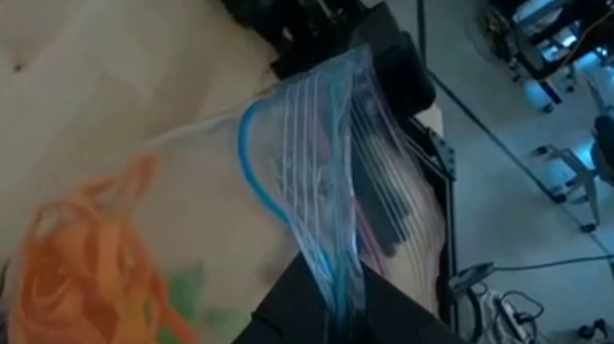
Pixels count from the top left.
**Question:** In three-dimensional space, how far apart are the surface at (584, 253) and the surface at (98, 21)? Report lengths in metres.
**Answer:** 3.87

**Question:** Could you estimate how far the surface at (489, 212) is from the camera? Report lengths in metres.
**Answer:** 2.88

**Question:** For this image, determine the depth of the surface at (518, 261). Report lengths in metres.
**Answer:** 2.84

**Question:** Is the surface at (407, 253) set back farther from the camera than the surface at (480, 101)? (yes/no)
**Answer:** no

